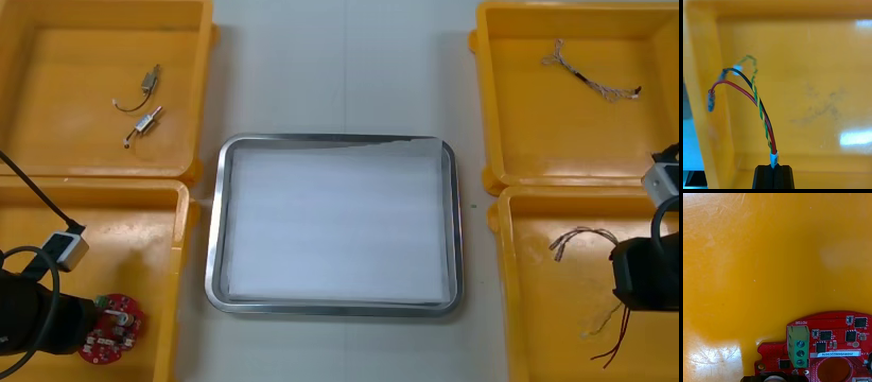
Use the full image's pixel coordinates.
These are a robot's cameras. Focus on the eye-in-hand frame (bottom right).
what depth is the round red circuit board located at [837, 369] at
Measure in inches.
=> approximately 4.0 inches
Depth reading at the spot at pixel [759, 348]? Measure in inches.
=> approximately 3.9 inches
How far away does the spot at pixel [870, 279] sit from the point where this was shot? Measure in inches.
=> approximately 3.8 inches
